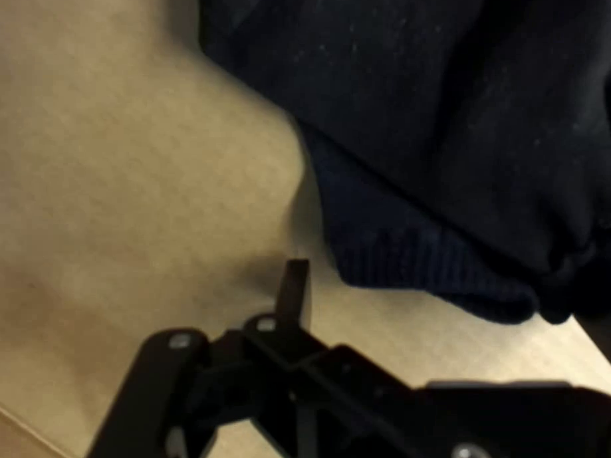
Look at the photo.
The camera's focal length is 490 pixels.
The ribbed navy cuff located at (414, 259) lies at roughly 15.1 centimeters from the camera.
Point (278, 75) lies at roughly 14.8 centimeters from the camera.
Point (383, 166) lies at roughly 15.1 centimeters from the camera.
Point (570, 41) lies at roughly 12.8 centimeters from the camera.
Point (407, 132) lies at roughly 14.7 centimeters from the camera.
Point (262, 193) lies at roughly 16.6 centimeters from the camera.
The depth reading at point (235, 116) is 16.2 centimeters.
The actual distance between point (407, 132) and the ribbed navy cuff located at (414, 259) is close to 4.0 centimeters.
